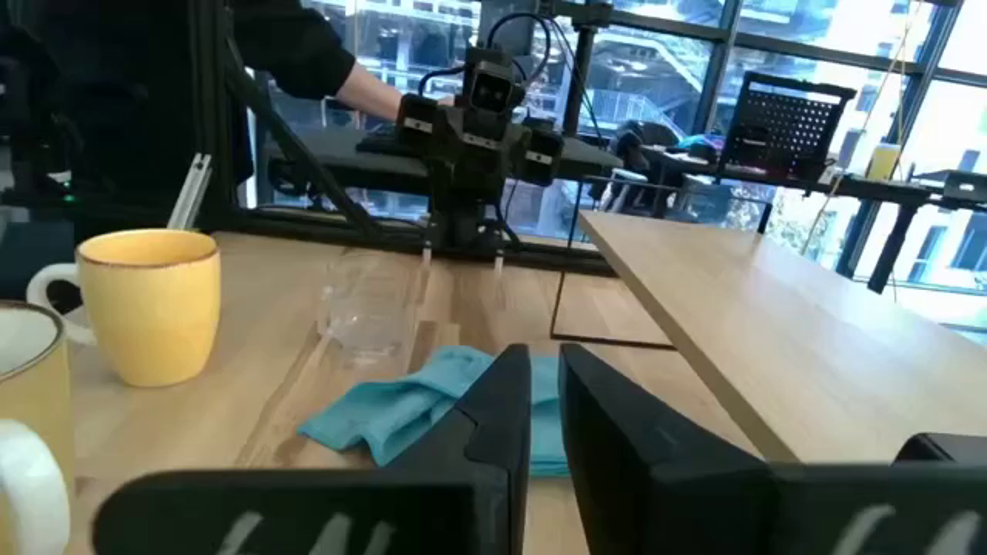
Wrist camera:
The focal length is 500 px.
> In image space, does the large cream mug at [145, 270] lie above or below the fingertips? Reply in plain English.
The large cream mug at [145, 270] appears above the fingertips in the photo.
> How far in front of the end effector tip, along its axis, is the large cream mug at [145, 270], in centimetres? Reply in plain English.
Moving straight along its axis, the tool tip reaches the level of the large cream mug at [145, 270] after 21.6 centimetres.
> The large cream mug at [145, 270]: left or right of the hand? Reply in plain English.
The lateral correction needed for the large cream mug at [145, 270] is to the left.
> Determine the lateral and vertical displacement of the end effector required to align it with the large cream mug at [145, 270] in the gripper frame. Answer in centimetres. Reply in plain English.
In the tool frame, pointing the fingers straight at the large cream mug at [145, 270] calls for a shift of 25.1 centimetres to the left and 5.6 centimetres down.
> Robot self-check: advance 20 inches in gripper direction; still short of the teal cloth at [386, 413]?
No
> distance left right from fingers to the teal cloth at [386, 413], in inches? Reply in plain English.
The lateral offset of the teal cloth at [386, 413] from the gripper fingertips is 3.8 inches to the left.
